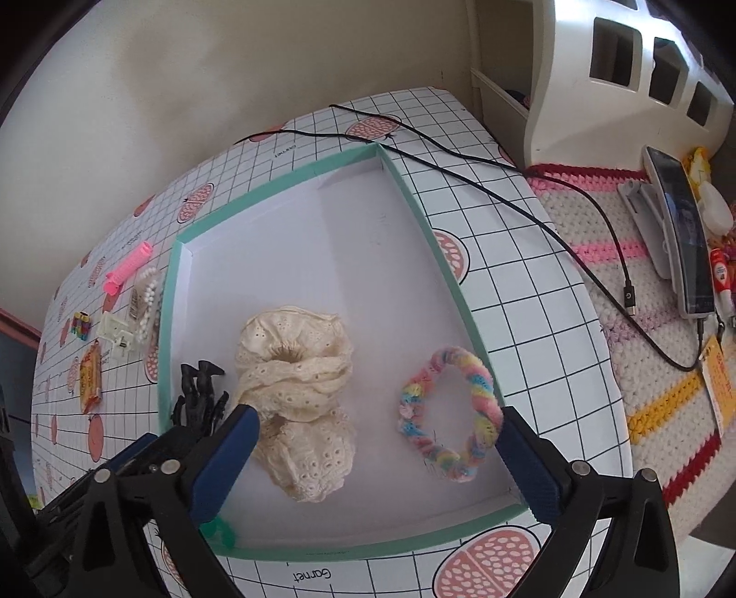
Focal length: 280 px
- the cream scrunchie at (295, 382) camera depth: 13.4 centimetres
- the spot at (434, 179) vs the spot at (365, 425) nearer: the spot at (365, 425)
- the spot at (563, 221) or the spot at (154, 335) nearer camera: the spot at (563, 221)
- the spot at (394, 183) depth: 22.1 centimetres
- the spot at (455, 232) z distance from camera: 20.2 centimetres
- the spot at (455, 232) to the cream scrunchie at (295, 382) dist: 15.6 centimetres
